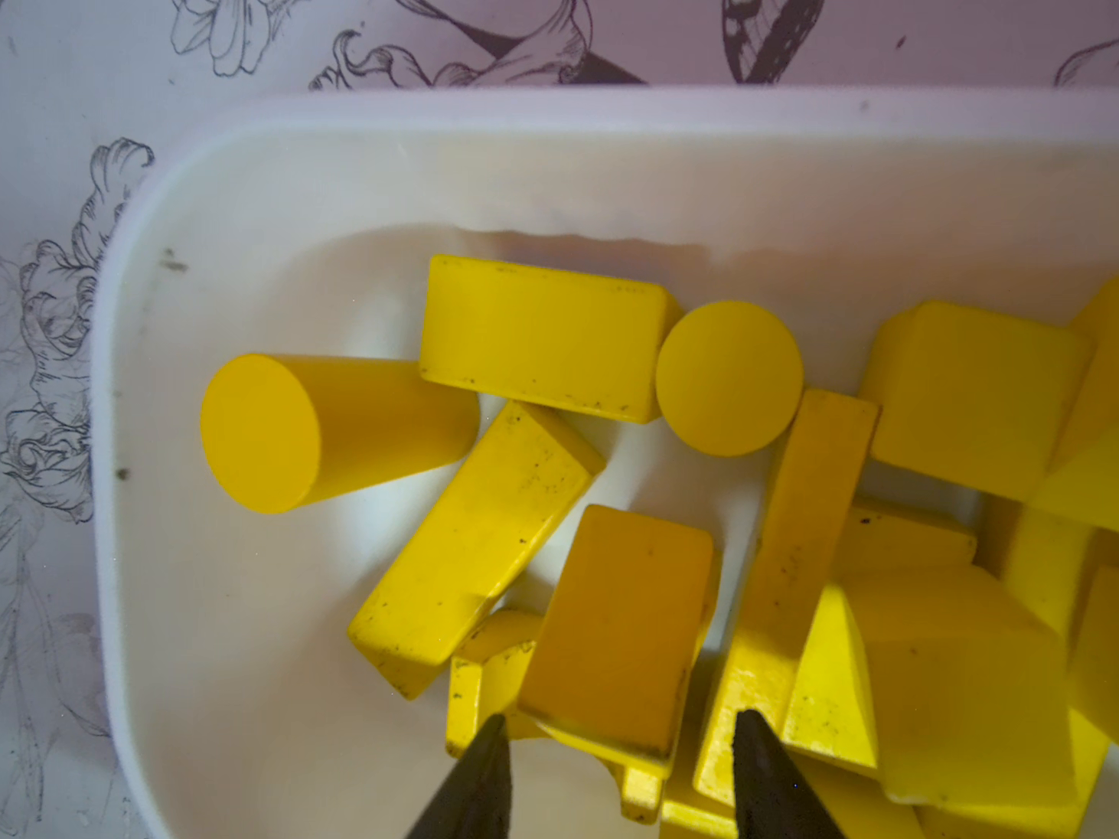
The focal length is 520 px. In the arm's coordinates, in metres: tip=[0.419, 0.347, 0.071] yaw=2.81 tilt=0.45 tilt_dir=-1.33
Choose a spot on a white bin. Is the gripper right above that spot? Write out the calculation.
White bin: pixel (112, 477)
Going straight down, the gripper lands at: (623, 745)
Gap right in the picture ≈ -0.109 m
Gap up in the picture ≈ 0.043 m
Picture right, in the arm's axes = (cos(yaw), sin(yaw)) = (cos(2.81), sin(2.81)) = (-0.946, 0.326)
Picture up, in the arm's axes = (-sin(yaw), cos(yaw)) = (-0.326, -0.946)
Move = gap right × picture right + gap up × picture up = -0.109 × (-0.946, 0.326) + 0.043 × (-0.326, -0.946) = (0.089, -0.076) m
Target = tip + move = (0.419, 0.347) + (0.089, -0.076) = (0.508, 0.271) m
Distance to move = √(0.089² + (-0.076)²) = 0.117 m
Lined up (within 0.02 m)? 0.117 ≥ 0.02, so no
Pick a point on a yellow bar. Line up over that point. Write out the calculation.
Yellow bar: pixel (614, 628)
Going straight down, the gripper lands at: (623, 745)
Gap right in the picture ≈ -0.004 m
Gap up in the picture ≈ 0.018 m
Picture right, in the arm's axes = (cos(yaw), sin(yaw)) = (cos(2.81), sin(2.81)) = (-0.946, 0.326)
Picture up, in the arm's axes = (-sin(yaw), cos(yaw)) = (-0.326, -0.946)
Move = gap right × picture right + gap up × picture up = -0.004 × (-0.946, 0.326) + 0.018 × (-0.326, -0.946) = (-0.002, -0.018) m
Target = tip + move = (0.419, 0.347) + (-0.002, -0.018) = (0.417, 0.329) m
Distance to move = √((-0.002)² + (-0.018)²) = 0.018 m
Lined up before moving (within 0.02 m)? 0.018 < 0.02, so yes
